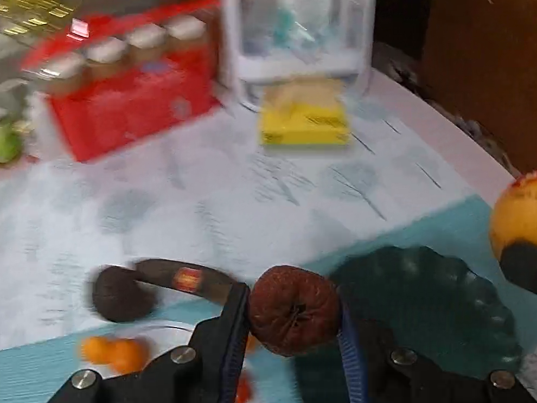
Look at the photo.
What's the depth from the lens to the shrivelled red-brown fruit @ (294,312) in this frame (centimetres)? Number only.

10

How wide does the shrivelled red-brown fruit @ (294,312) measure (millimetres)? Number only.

29

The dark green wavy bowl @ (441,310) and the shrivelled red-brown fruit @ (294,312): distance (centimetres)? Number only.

28

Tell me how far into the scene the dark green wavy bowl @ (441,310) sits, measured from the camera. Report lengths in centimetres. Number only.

31

